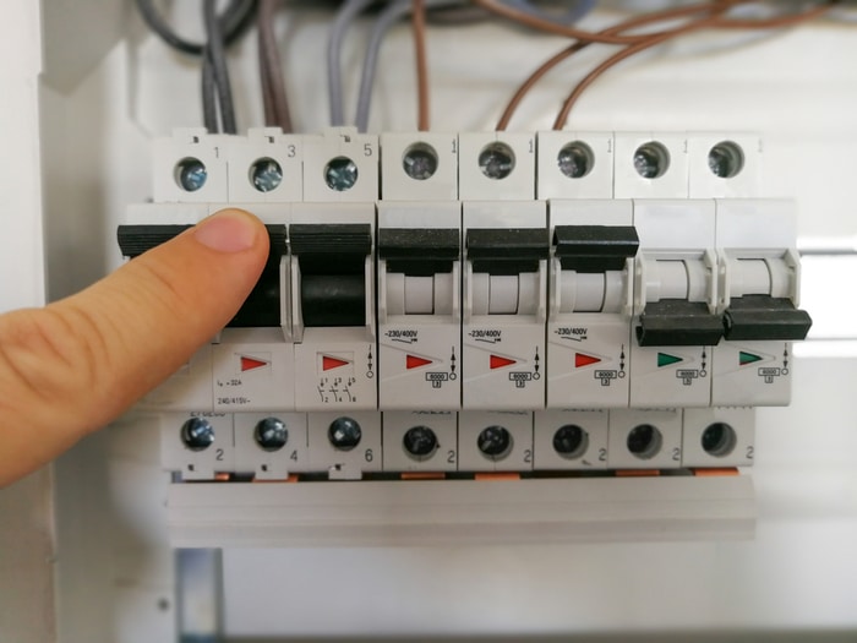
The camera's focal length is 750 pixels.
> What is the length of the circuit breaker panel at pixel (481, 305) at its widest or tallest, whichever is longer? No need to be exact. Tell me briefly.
Approximately 0.14 m.
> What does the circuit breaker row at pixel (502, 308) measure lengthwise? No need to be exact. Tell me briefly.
Estimated 0.14 m.
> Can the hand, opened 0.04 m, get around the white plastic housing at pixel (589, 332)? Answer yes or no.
yes
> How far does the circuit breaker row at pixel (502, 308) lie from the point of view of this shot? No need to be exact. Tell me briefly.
0.16 m.
